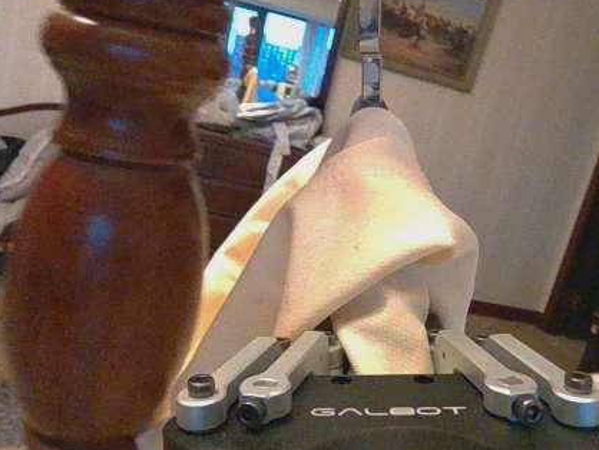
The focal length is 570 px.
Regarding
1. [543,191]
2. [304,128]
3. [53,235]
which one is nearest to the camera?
[53,235]

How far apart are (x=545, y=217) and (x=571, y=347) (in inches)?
33.35

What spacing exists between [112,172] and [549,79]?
360.2 cm

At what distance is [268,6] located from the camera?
3025mm

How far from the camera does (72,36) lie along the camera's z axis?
20.5 cm

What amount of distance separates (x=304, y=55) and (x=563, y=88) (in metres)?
1.630

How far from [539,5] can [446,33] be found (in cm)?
59.8

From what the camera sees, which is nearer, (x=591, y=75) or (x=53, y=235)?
(x=53, y=235)

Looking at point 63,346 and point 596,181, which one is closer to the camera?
point 63,346

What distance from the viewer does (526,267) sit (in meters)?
3.682

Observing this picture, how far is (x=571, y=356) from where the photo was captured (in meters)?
3.404

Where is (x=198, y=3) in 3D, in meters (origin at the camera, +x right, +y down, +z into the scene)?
(-0.038, -0.083, 0.211)

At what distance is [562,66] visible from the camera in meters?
3.310

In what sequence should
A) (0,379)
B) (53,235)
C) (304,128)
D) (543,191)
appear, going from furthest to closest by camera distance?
(543,191), (304,128), (0,379), (53,235)

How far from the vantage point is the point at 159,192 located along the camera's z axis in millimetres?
230

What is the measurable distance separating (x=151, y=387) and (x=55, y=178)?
9.7cm

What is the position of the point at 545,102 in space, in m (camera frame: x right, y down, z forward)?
(1.525, -0.760, 3.366)

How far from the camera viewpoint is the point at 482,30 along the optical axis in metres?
3.198

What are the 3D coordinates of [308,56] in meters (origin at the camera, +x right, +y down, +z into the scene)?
(0.054, -0.944, 3.128)

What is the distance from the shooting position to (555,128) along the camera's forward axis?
134.75 inches

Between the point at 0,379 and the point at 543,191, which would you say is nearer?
the point at 0,379

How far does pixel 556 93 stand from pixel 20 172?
9.803 feet

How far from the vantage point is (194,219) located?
0.804 ft
